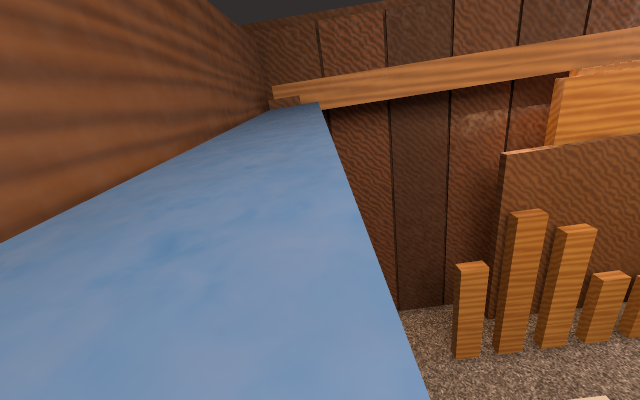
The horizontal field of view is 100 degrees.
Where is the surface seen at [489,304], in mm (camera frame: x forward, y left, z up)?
(2019, -1267, -781)

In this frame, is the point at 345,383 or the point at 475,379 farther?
the point at 475,379

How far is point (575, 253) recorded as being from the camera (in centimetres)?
171.7

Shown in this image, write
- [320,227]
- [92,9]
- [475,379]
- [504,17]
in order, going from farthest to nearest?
[475,379], [504,17], [92,9], [320,227]

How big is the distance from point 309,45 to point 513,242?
1.780 m

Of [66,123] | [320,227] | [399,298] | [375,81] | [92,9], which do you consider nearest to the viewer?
[320,227]

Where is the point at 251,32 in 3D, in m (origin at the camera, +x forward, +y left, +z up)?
(1.675, 0.425, 1.039)

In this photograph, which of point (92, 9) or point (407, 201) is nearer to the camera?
point (92, 9)

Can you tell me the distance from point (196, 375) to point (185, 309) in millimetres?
33

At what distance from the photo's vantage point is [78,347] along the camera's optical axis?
9.7cm

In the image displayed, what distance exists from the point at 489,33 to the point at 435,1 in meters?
0.407

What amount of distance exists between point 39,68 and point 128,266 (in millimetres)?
340

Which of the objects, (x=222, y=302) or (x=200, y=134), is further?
(x=200, y=134)

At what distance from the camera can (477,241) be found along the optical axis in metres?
2.293

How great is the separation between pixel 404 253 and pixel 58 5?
7.714 feet

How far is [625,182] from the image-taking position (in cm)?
166.8

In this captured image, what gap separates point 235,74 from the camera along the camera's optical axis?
1.131 metres

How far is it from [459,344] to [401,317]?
58.7cm

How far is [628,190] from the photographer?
5.543ft

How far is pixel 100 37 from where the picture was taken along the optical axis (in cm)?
41.7

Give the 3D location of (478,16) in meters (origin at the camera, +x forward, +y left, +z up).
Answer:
(1.671, -0.980, 1.135)

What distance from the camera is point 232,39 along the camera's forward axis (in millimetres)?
1163

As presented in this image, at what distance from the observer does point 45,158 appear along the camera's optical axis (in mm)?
308
